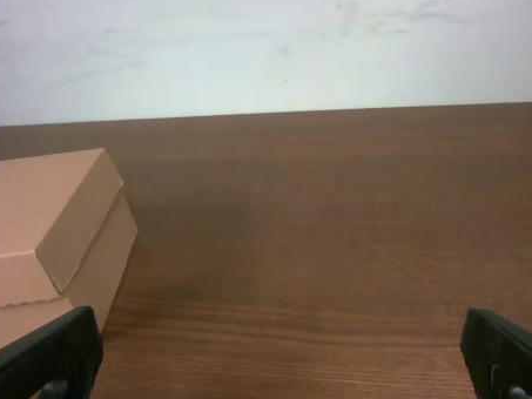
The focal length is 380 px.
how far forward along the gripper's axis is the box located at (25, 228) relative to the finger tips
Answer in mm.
141 mm
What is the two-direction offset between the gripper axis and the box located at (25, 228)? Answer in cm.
17.1 cm left and 5.7 cm down
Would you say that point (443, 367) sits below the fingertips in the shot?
yes
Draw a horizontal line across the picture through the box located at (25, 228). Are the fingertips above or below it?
below
